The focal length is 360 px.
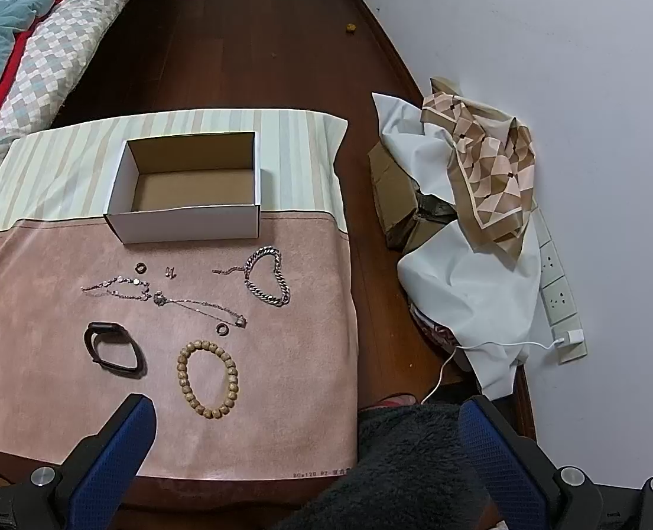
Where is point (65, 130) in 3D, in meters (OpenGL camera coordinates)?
(-0.449, 0.248, -0.485)

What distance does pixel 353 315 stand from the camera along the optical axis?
46.1 cm

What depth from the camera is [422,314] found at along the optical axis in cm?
83.1

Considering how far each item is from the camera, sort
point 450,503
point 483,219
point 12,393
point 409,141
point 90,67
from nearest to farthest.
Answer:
point 450,503 → point 12,393 → point 483,219 → point 409,141 → point 90,67

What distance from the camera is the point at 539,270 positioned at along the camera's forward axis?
0.741 meters

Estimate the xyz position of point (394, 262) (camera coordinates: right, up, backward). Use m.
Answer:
(0.186, 0.007, -0.988)

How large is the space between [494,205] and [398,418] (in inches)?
21.89

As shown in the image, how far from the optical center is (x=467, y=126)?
88.4 centimetres

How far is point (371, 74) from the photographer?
4.587 feet

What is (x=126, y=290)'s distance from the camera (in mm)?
389

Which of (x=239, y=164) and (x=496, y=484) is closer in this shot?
(x=496, y=484)

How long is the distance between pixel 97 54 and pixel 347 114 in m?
1.226

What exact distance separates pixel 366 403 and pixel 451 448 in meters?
0.541

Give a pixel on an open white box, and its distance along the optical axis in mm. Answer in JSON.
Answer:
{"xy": [191, 197], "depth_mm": 457}

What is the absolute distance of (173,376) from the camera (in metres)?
0.357

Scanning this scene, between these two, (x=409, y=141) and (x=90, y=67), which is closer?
(x=409, y=141)

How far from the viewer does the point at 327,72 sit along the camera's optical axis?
1354mm

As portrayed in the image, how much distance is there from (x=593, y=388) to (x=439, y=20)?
1189 millimetres

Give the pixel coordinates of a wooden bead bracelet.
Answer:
(207,378)
